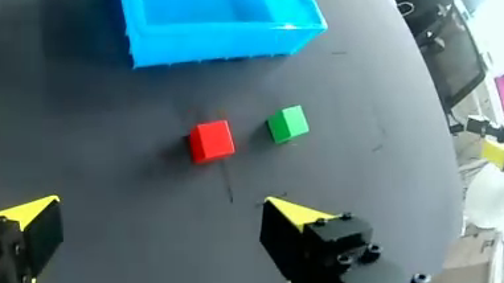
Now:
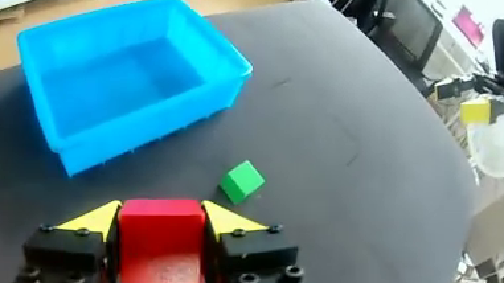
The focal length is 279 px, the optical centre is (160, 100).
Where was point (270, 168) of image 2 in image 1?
[314, 121]
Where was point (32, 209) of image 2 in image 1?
[87, 90]
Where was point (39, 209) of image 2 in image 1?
[99, 91]
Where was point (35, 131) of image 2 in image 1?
[107, 17]
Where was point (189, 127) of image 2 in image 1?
[254, 58]
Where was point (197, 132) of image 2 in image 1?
[260, 65]
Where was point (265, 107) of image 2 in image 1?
[321, 67]
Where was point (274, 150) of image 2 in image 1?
[320, 107]
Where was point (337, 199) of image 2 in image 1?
[357, 175]
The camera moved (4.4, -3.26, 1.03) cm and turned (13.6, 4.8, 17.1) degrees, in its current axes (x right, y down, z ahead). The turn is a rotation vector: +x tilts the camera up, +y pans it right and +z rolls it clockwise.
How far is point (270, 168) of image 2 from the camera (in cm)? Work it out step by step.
Same point in image 1: (314, 121)
Lens distortion: too large to triangulate
Depth ≈ 30.0 cm
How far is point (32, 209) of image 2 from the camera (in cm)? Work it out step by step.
Same point in image 1: (87, 90)
Lens distortion: too large to triangulate
Depth ≈ 23.7 cm
